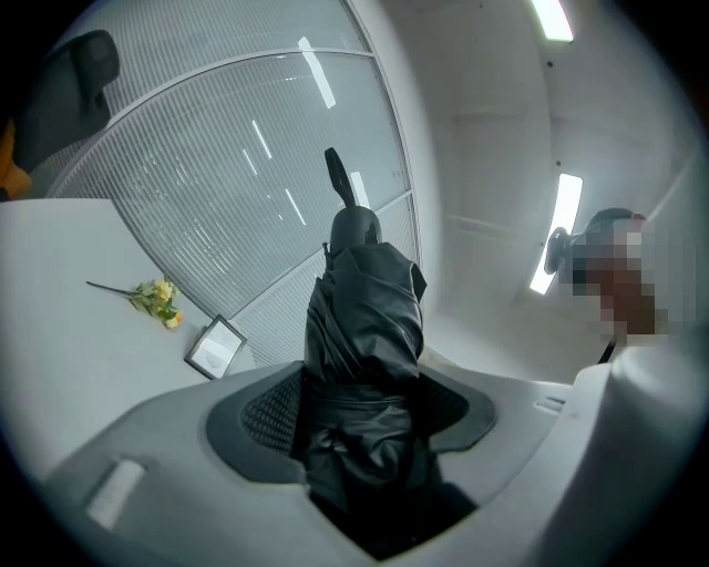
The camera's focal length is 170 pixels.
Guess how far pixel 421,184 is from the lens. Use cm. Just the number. 137.6
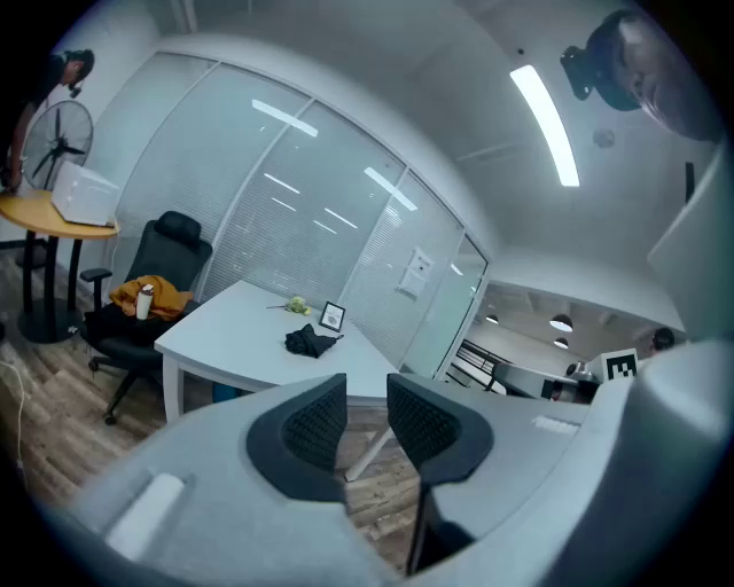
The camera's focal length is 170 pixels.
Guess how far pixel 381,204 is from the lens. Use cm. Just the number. 152.5
